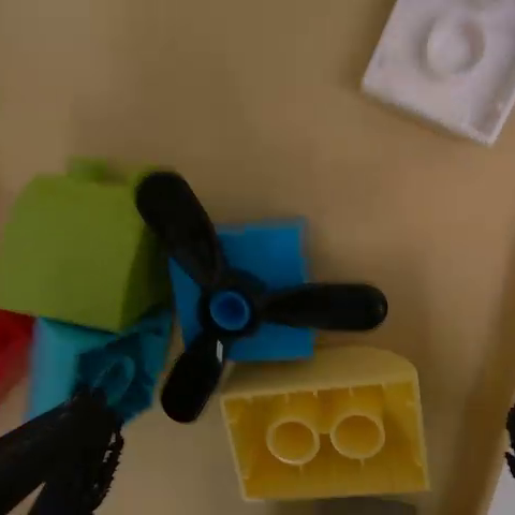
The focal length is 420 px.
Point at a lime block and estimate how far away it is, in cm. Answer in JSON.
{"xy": [76, 245], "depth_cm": 9.2}
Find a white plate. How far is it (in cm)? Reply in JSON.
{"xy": [457, 59], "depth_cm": 9.2}
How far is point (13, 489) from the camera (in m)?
0.065
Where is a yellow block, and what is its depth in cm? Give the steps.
Position in the image: (326, 425)
Edges: (227, 433), (420, 415)
Size in pixels = sqrt((420 - 227)^2 + (433 - 415)^2) = 194 px
Physical size ≈ 4.7 cm
Depth = focal length * physical size / size in pixels = 420 * 4.7 / 194 = 10.2 cm
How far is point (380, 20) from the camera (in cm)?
9.9
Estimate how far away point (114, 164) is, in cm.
11.6
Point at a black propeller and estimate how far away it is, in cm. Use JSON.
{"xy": [234, 309], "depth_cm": 9.4}
